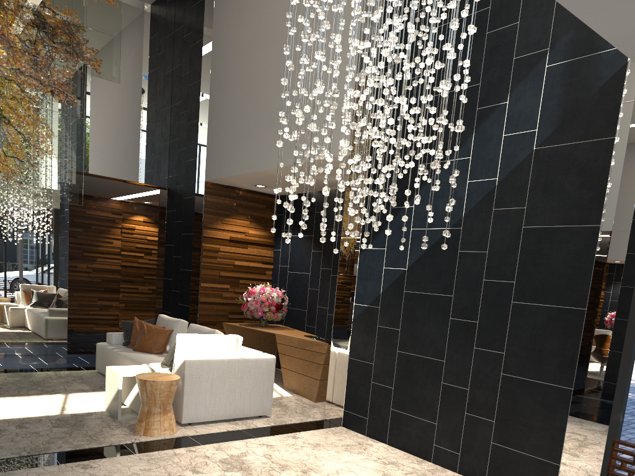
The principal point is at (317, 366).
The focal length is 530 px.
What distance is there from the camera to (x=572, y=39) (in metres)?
3.66

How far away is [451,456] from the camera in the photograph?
4.57 metres

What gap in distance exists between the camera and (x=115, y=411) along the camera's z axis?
5.22 m

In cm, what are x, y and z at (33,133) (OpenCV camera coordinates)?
(-363, -298, 683)

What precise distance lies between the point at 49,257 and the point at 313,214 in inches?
158

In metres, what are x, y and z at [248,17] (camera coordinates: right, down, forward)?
(-0.88, -4.46, 6.83)

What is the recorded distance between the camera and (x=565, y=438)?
379 centimetres

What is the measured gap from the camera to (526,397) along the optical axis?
13.2 feet

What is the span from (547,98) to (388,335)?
228cm

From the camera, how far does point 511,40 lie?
4015 millimetres

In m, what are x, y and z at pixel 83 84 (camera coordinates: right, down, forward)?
(-3.10, -3.73, 7.08)

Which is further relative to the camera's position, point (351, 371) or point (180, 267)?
point (180, 267)

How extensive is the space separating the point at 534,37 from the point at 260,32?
157 inches

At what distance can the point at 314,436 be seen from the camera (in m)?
5.20

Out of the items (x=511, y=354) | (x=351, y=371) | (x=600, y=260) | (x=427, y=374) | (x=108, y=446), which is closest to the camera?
(x=600, y=260)

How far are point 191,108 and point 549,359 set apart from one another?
269 inches

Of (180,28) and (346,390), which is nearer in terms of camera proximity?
(346,390)

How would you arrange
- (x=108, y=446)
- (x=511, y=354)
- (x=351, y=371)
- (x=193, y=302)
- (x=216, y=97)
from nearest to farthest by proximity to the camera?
(x=511, y=354) < (x=108, y=446) < (x=351, y=371) < (x=216, y=97) < (x=193, y=302)

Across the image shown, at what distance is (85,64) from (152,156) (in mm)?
1774

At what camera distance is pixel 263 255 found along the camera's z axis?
872 cm

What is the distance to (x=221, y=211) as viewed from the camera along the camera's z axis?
8134 mm

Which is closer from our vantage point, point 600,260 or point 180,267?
point 600,260

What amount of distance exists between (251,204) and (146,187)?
2041 millimetres
